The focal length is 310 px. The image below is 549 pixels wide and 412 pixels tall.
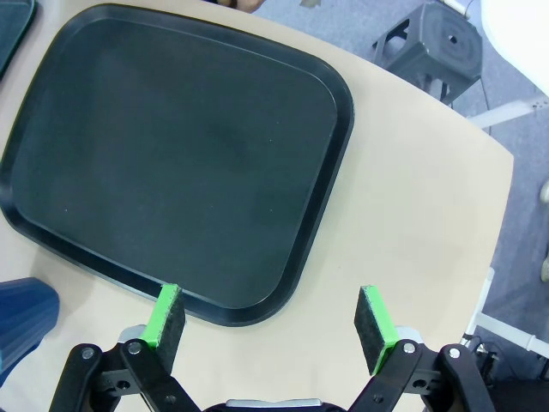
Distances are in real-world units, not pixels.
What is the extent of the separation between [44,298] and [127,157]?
0.168 meters

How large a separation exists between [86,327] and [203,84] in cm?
27.8

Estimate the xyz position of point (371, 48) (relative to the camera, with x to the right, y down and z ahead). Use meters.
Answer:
(0.415, -0.710, 1.157)

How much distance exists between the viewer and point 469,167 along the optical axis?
30.9cm

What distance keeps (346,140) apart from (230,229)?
0.135 metres

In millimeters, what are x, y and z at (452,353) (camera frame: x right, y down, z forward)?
(60, 47, 85)

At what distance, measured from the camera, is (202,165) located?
277 mm

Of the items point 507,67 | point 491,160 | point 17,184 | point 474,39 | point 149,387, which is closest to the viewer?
point 149,387

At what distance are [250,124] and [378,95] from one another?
0.137 metres

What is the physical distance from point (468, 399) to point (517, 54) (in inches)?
19.94

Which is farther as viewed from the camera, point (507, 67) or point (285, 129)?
point (507, 67)

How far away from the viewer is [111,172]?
26.8 centimetres

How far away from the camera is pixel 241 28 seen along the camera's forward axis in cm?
27.9

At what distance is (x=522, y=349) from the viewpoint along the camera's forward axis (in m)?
1.276

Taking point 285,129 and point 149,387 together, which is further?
point 285,129

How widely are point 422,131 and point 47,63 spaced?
0.424m

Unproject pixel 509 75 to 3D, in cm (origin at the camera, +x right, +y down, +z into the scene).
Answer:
(129.3, -76.5, 122.6)

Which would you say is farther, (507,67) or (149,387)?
(507,67)

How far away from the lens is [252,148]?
0.281m

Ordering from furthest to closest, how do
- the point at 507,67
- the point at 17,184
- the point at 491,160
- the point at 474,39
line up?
the point at 507,67 > the point at 474,39 > the point at 491,160 > the point at 17,184

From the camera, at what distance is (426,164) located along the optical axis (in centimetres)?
30.3

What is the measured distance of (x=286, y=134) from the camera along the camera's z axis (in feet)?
0.932

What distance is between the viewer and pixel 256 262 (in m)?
0.284
